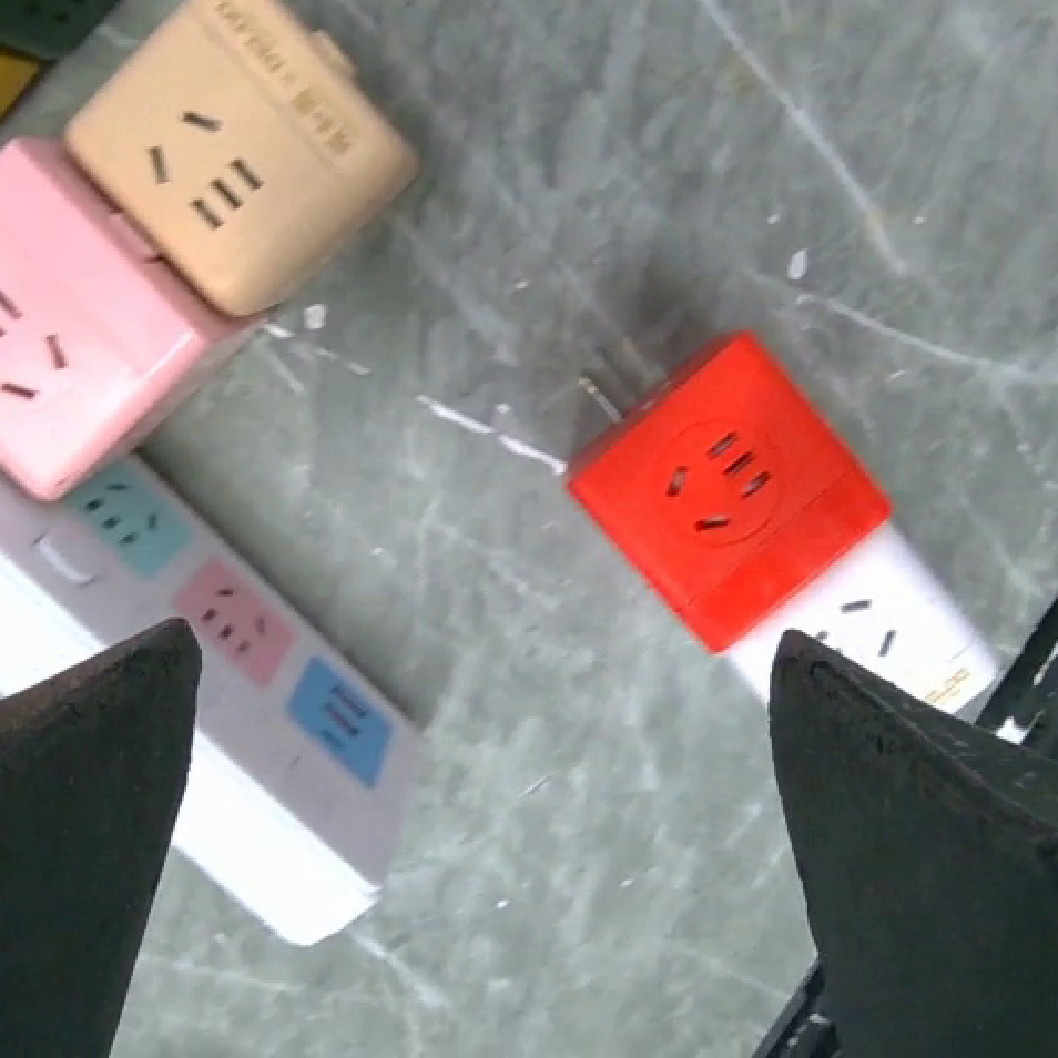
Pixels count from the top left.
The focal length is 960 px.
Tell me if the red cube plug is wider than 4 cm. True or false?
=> True.
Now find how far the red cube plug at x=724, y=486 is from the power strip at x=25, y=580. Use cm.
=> They're about 16.5 cm apart.
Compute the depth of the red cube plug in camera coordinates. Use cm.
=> 23.5 cm.
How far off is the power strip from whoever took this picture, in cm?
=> Close to 21.6 cm.
